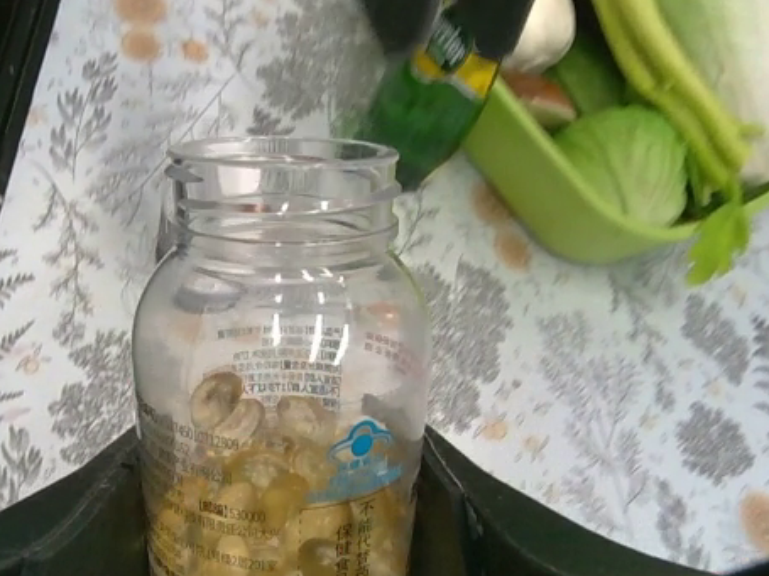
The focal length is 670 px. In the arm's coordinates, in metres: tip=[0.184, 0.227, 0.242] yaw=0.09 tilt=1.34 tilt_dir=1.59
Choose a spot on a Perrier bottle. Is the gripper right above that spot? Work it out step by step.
Perrier bottle: at (430, 97)
Spot straight below the gripper: (283, 433)
Offset right in the image ≈ 0.121 m
Offset up in the image ≈ 0.263 m
Image right, in the arm's axes = (cos(yaw), sin(yaw)) = (cos(0.09), sin(0.09)) = (0.996, 0.090)
Image up, in the arm's axes = (-sin(yaw), cos(yaw)) = (-0.090, 0.996)
Move = offset right × image right + offset up × image up = 0.121 × (0.996, 0.090) + 0.263 × (-0.090, 0.996) = (0.097, 0.273) m
Target = tip + move = (0.184, 0.227) + (0.097, 0.273) = (0.281, 0.500) m
Distance to move = √(0.097² + 0.273²) = 0.290 m
Lined up (within 0.02 m)? 0.290 ≥ 0.02, so no
